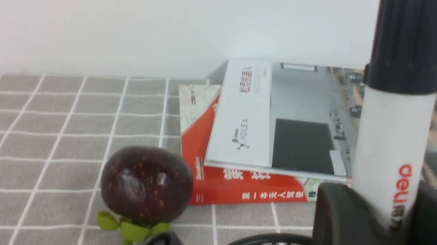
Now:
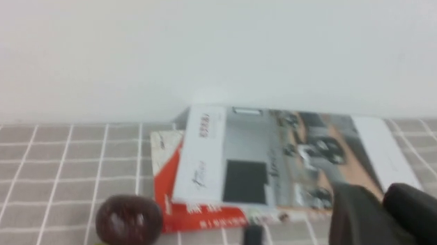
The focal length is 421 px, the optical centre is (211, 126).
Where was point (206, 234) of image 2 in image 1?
[250, 209]
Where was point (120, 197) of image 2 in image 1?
[135, 148]
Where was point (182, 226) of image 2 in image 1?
[217, 197]
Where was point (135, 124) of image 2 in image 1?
[161, 78]
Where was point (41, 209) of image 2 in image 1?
[37, 167]
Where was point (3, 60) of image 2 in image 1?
out of view
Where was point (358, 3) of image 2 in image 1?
out of view
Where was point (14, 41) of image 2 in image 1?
out of view
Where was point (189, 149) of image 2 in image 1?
[228, 105]
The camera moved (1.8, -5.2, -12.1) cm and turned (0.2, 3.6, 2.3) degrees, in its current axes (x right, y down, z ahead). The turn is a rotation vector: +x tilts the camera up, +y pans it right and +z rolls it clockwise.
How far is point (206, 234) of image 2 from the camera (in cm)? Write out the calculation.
In image 1: (250, 209)
Lens distortion: small
Without the rotation = (250, 209) rotated by (-0.2, -3.6, -2.3) degrees = (227, 209)
Shift in y = 209 - 234 = -25 px
Pixels from centre = 209 - 126 = 83 px
Depth = (focal length * move down - pixels from centre * move ahead) / shift = (421 * (-5.2) - 83 * (-12.1)) / (-25) = (-2189.2 - (-1004.3)) / (-25) = -1184.9 / (-25) = 47.4 cm
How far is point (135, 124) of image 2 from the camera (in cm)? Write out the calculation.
In image 1: (161, 78)
Lens distortion: small
Without the rotation = (161, 78) rotated by (-0.2, -3.6, -2.3) degrees = (132, 82)
Shift in y = 82 - 124 = -42 px
Pixels from centre = 82 - 126 = -44 px
Depth = (focal length * move down - pixels from centre * move ahead) / shift = (421 * (-5.2) - (-44) * (-12.1)) / (-42) = (-2189.2 - 532.4) / (-42) = -2721.6 / (-42) = 64.8 cm
